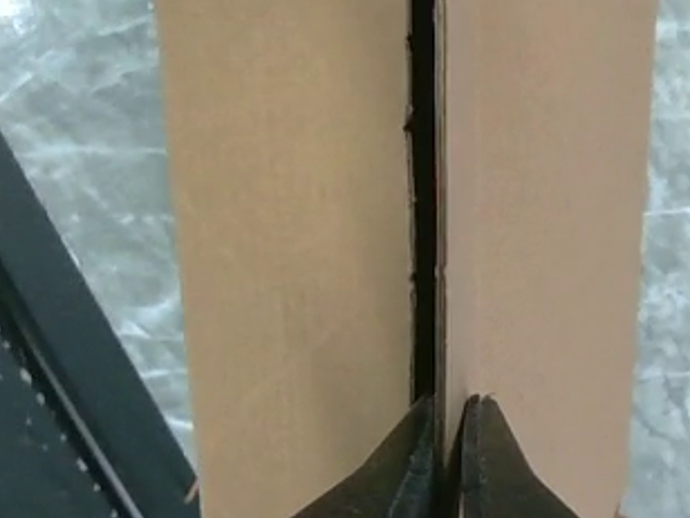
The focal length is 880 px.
the spot at pixel x=135, y=413 behind the spot at pixel x=417, y=440 (depth) (mm): 239
excess range of the spot at pixel x=142, y=223 relative to the spot at pixel x=476, y=505 (mm): 245
the spot at pixel x=388, y=498 range from camera (mm): 96
the spot at pixel x=608, y=23 distance from lens (mm): 308
camera-to-spot at pixel x=626, y=335 distance (mm): 363
true distance the spot at pixel x=626, y=335 to the spot at pixel x=476, y=505 (mm): 289
